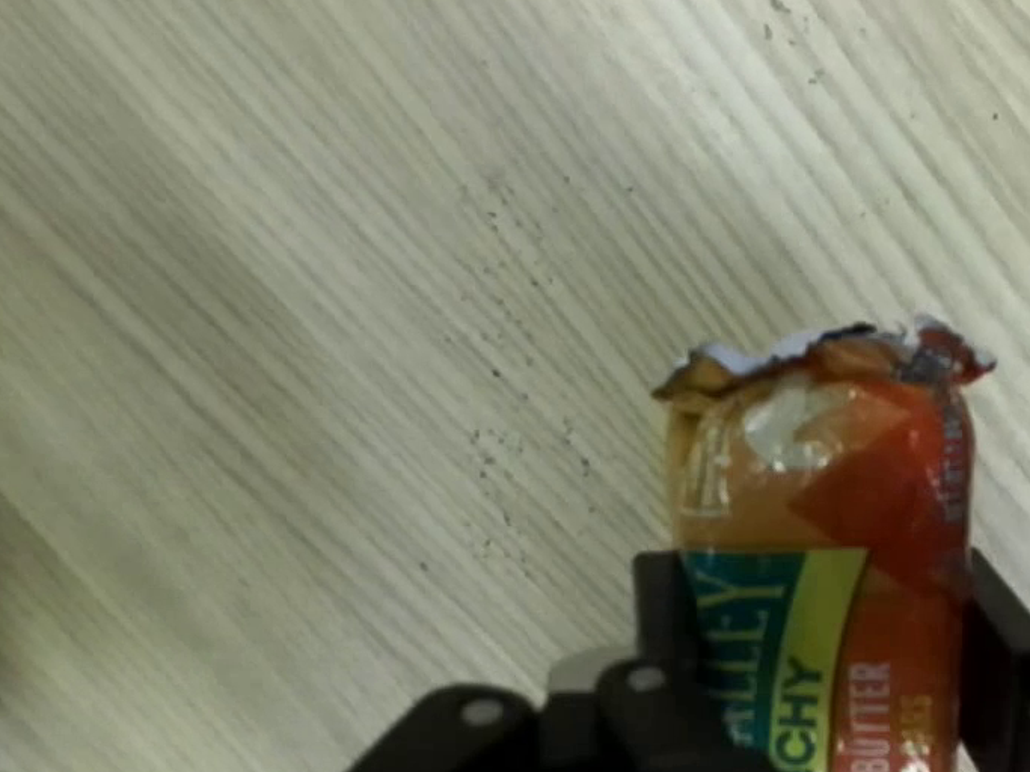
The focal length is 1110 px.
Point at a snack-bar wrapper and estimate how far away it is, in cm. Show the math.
Pixel: (818, 433)
Opposite edges: (686, 572), (964, 596)
Size in pixels = √((964 - 686)² + (596 - 572)²) = 279 px
Physical size ≈ 3.7 cm
Distance = focal length × physical size / size in pixels = 1110 × 3.7 / 279 = 14.7 cm
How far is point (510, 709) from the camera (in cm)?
11.9
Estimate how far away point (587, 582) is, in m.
0.24
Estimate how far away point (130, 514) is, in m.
0.24
